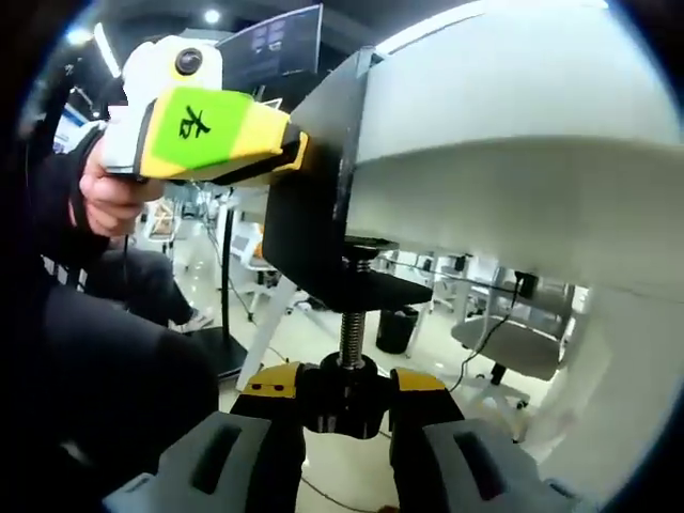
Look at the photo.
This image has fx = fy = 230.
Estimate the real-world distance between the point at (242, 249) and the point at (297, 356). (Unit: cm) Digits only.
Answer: 77.9
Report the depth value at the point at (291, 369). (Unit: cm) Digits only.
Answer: 9.2
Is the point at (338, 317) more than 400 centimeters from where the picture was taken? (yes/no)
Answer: No.
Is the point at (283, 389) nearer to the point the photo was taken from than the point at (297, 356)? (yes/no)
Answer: Yes.
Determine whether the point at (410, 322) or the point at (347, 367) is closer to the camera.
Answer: point at (347, 367)
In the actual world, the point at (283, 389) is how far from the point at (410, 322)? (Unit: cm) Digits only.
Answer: 140.7
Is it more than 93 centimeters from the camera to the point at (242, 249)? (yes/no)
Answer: Yes.
